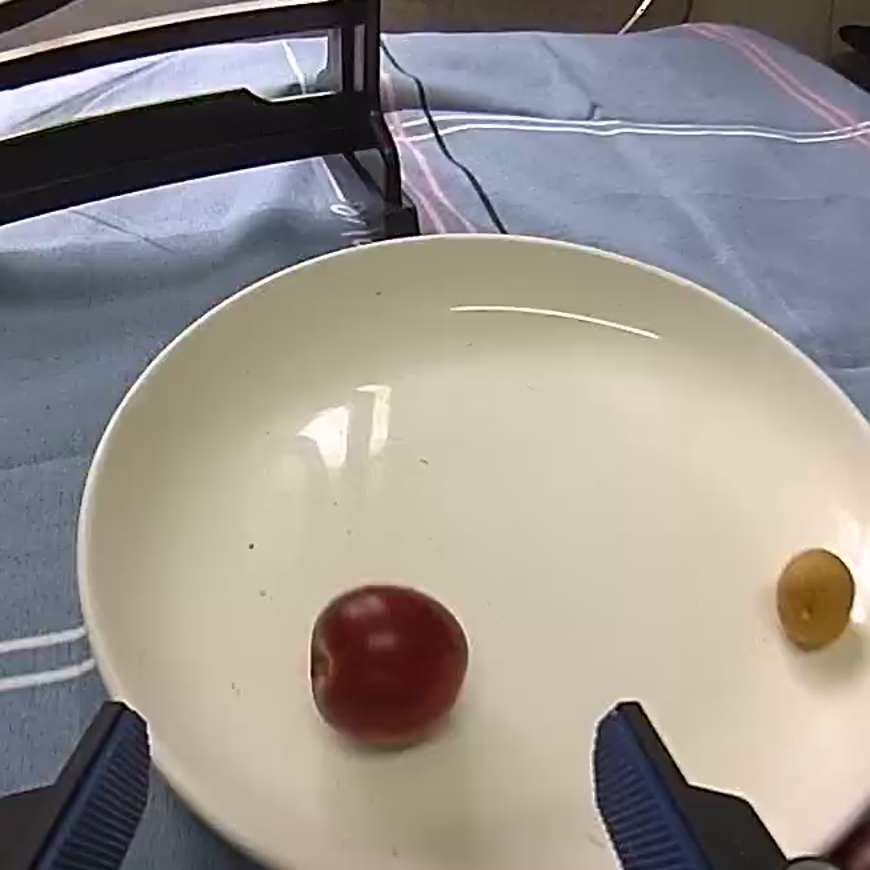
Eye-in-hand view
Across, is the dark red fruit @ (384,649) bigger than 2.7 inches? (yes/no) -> no
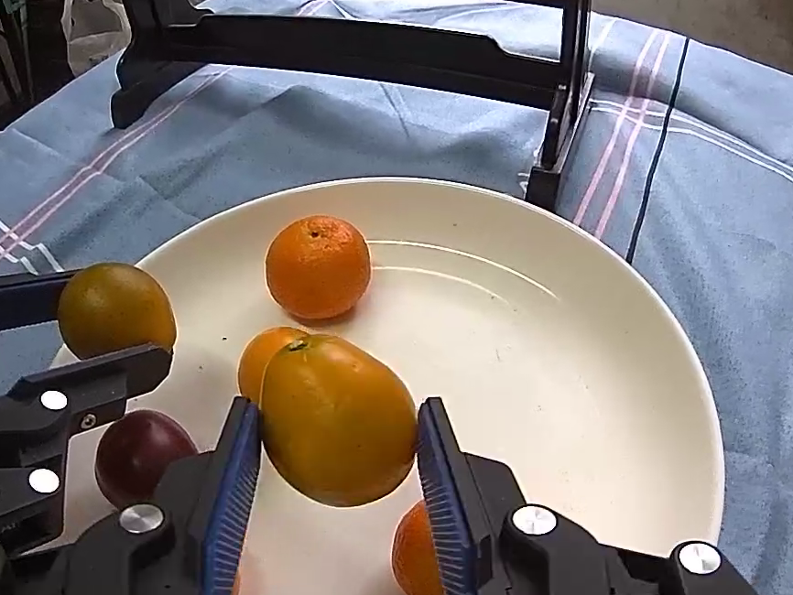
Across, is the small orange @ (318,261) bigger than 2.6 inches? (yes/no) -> no
